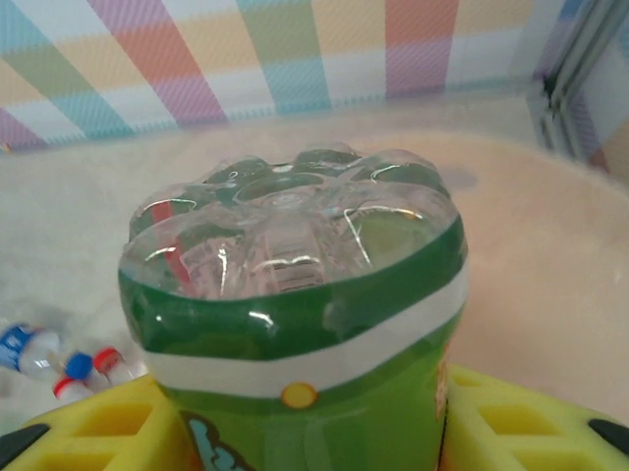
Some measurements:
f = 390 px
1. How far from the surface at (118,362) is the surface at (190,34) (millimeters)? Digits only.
426
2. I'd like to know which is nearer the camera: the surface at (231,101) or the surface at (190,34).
surface at (190,34)
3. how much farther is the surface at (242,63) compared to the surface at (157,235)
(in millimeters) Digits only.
466
